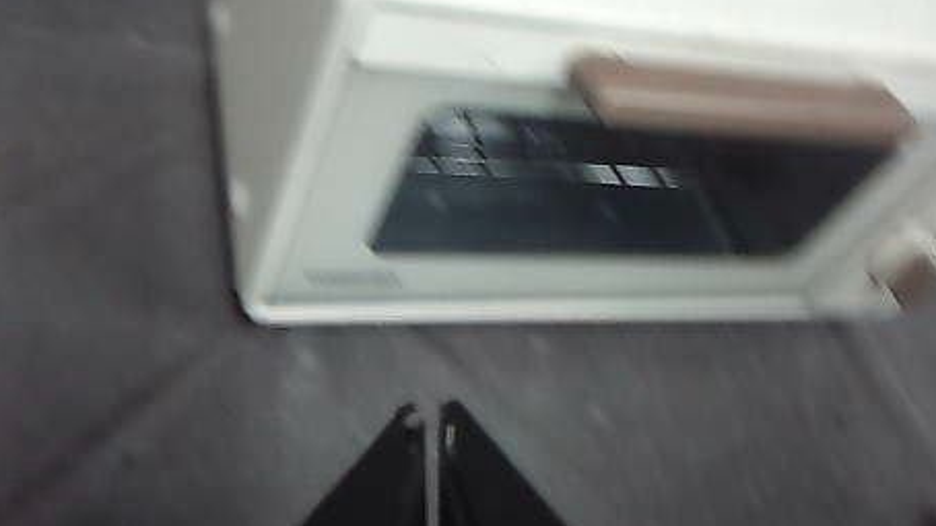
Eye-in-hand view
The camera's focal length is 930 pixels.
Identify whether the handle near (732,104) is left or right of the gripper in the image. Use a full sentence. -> In the photo, the handle near (732,104) is found to the right of the gripper.
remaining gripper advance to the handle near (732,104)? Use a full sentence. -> Only counting the approach direction, the handle near (732,104) is forward of the fingertip plane by 19.1 cm.
